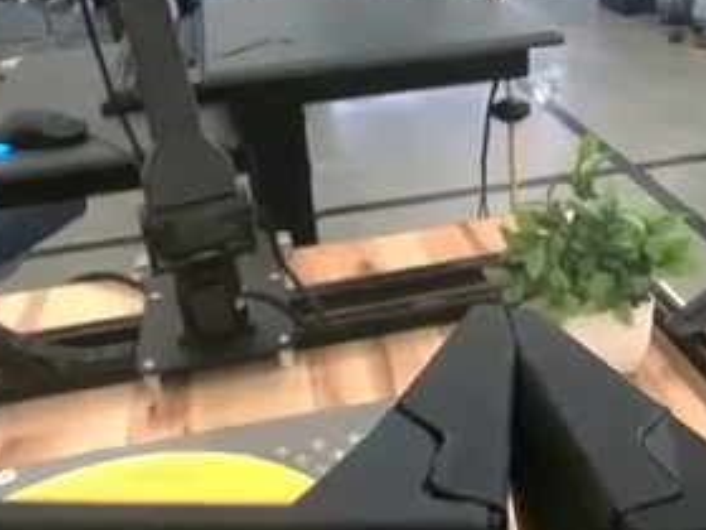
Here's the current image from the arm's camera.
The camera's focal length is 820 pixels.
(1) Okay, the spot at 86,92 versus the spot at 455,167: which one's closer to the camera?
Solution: the spot at 86,92
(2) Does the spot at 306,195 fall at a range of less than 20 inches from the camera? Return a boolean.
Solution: false
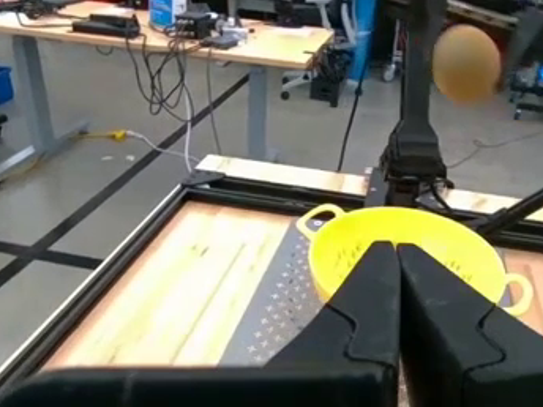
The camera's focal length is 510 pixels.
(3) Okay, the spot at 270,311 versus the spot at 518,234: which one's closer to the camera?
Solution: the spot at 270,311
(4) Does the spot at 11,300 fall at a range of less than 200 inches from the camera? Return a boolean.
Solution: true
